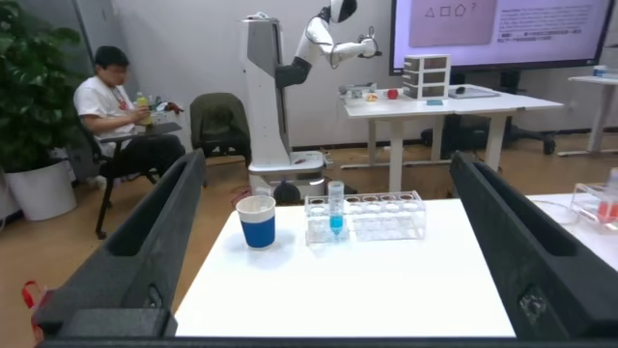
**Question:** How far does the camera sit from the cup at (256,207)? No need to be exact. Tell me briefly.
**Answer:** Depth: 25in.

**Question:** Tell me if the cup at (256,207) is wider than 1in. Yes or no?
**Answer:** Yes.

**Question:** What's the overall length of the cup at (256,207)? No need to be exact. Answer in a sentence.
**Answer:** I'd put the cup at (256,207) at 4in.

